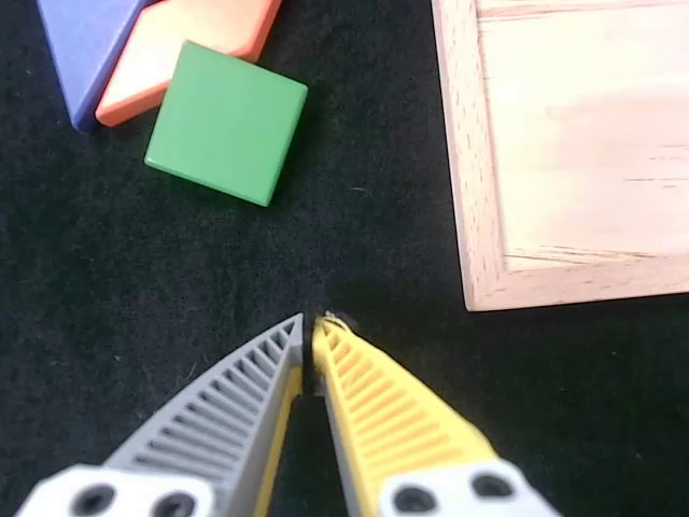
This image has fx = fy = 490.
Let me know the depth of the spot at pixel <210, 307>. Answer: ~5.6 in.
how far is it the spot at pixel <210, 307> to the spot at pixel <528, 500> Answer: ~3.8 in.
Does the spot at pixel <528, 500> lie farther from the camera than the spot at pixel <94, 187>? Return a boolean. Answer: False
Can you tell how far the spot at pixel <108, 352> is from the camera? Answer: ~5.5 in.
